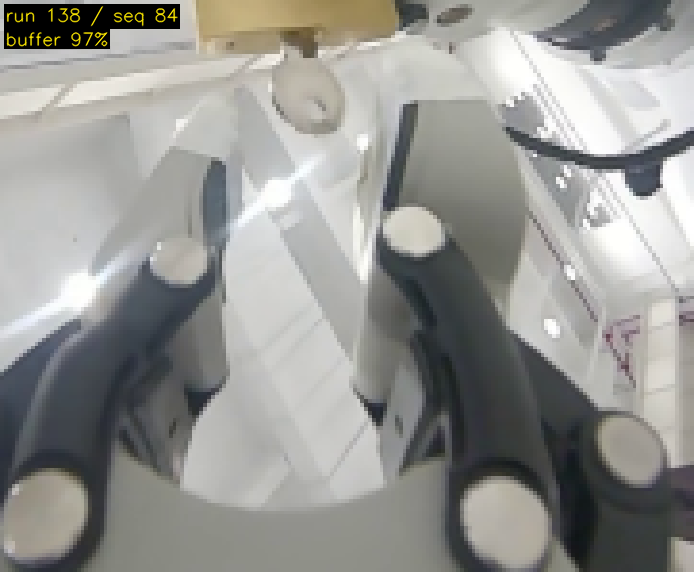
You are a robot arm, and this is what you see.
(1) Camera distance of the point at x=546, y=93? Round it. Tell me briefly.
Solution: Looks like 590 cm.
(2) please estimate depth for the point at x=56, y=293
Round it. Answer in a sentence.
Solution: I'd say 311 cm.
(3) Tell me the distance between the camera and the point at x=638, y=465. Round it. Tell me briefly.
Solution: About 9 cm.
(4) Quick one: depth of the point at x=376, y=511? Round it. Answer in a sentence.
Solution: I'd estimate 8 cm.
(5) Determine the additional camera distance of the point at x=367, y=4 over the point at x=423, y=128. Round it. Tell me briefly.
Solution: 3 cm behind.
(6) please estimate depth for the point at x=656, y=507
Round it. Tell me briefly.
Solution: Estimated at 9 cm.
